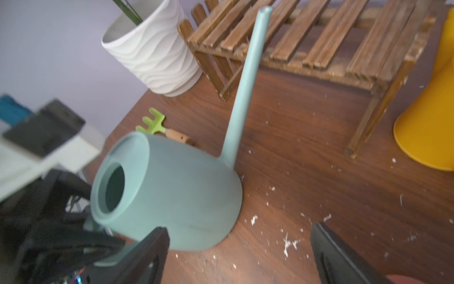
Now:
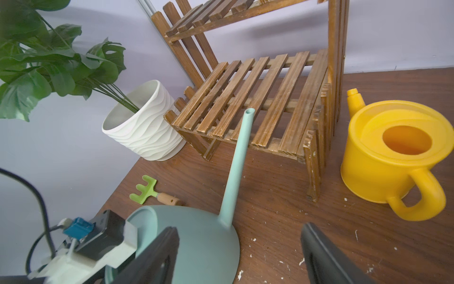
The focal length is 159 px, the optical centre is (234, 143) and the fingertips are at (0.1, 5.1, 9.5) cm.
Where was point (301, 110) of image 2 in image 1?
[389, 18]
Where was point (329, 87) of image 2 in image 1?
out of view
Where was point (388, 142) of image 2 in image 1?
out of view
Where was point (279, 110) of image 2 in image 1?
[349, 20]
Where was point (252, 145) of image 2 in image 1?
[302, 66]
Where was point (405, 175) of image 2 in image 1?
out of view
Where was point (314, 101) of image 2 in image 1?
[414, 5]
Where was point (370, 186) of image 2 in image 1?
[438, 146]
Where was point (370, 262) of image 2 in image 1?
[413, 230]
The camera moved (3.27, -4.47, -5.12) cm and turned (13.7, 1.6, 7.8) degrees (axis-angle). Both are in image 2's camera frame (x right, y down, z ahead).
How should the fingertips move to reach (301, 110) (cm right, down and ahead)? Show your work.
Match in image 1: (389, 18)
Lens distortion: small
Corrected for the turn = (389, 18) rotated by (-13.7, -1.6, -7.8) degrees = (346, 57)
Disparity in y = 57 - 110 = -53 px
Pixels from centre = 57 - 143 = -86 px
Depth = (focal length × move down - pixels from centre × move ahead) / disparity = (159 × (-4.47) - (-86) × (-5.12)) / (-53) = (-710.73 - 440.32) / (-53) = -1151.05 / (-53) = 21.7 cm
Right of the camera ≈ 9.1 cm
Down from the camera ≈ -4.1 cm
Offset = (right, down, depth) - fingertips = (9.1, -4.1, 21.7) - (0.1, 5.1, 9.5) = (9.0, -9.2, 12.2) cm
Between the fingers? no
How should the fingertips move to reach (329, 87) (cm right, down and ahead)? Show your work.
Match in image 1: out of view, so can't triangulate
Estimated depth ≈ 19.7 cm
Right of the camera ≈ 11.7 cm
Down from the camera ≈ -6.4 cm
Offset = (right, down, depth) - fingertips = (11.7, -6.4, 19.7) - (0.1, 5.1, 9.5) = (11.6, -11.5, 10.2) cm
Between the fingers? no
